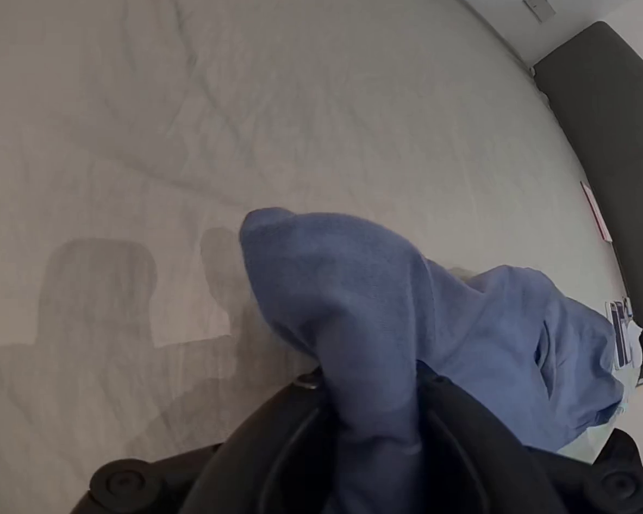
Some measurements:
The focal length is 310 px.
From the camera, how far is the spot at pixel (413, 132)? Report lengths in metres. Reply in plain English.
In camera coordinates, the spot at pixel (413, 132) has a depth of 0.248 m.
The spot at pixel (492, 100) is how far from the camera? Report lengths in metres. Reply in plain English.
The distance from the camera to the spot at pixel (492, 100) comes out to 0.436 m.
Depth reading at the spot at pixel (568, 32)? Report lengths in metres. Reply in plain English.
The camera depth at the spot at pixel (568, 32) is 0.872 m.
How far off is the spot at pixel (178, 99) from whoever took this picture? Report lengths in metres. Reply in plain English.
From the lens, the spot at pixel (178, 99) is about 0.143 m away.
